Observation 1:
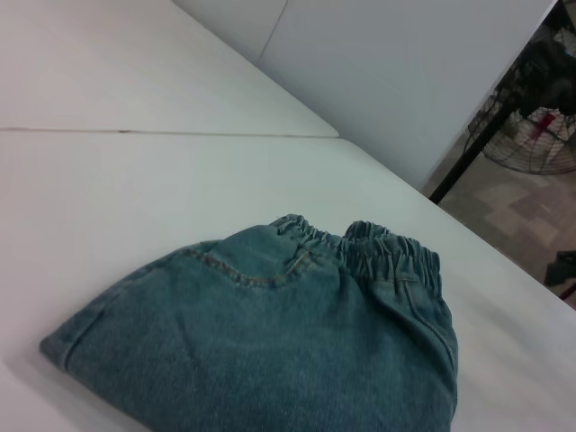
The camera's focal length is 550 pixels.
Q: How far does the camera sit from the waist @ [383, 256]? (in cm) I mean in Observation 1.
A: Depth: 40.4 cm.
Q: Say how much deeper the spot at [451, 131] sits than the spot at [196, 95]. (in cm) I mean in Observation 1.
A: Something like 15.9 cm.
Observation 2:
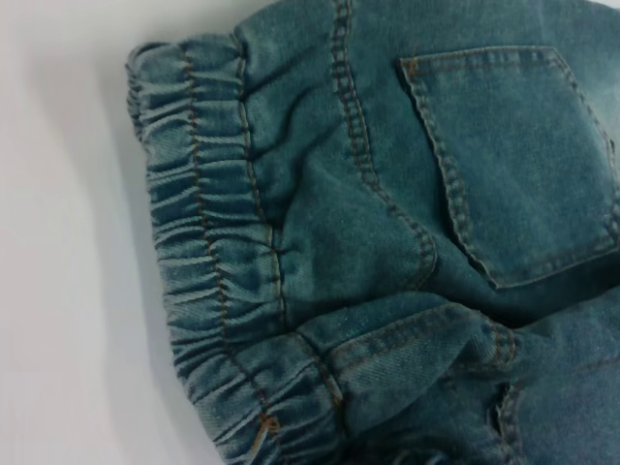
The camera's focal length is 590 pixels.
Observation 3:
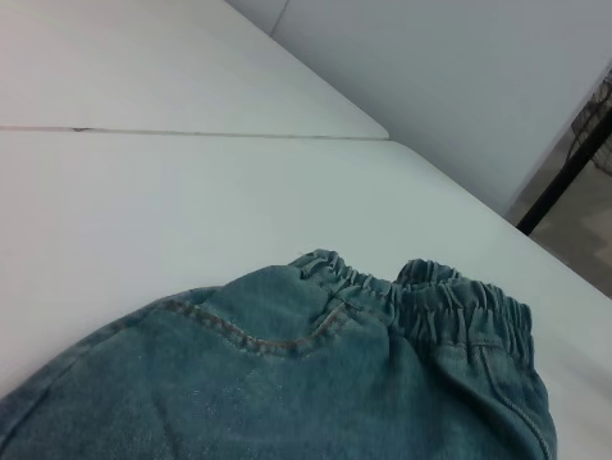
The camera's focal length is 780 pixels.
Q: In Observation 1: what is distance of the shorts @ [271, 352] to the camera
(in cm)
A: That's 30.1 cm.
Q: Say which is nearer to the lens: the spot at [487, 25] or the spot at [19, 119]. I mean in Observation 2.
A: The spot at [19, 119] is nearer the lens.
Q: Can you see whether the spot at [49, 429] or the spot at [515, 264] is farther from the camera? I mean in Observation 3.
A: The spot at [515, 264], by depth.
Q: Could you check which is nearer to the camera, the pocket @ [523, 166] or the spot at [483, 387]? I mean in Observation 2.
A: The spot at [483, 387], I think.
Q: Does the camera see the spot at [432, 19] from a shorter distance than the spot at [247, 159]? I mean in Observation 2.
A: No
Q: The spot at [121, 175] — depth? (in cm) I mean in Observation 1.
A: It's 44.7 cm away.
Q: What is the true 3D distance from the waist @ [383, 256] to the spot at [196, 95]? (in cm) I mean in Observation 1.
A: roughly 39.7 cm
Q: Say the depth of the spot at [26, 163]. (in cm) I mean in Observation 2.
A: That's 20.3 cm.
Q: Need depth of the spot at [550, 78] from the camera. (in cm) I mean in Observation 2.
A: It's roughly 32.1 cm from the lens.
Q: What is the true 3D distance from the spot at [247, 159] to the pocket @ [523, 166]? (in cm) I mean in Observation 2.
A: Approximately 14.3 cm.
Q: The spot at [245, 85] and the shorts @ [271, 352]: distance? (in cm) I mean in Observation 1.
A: Straight line: 62.9 cm.
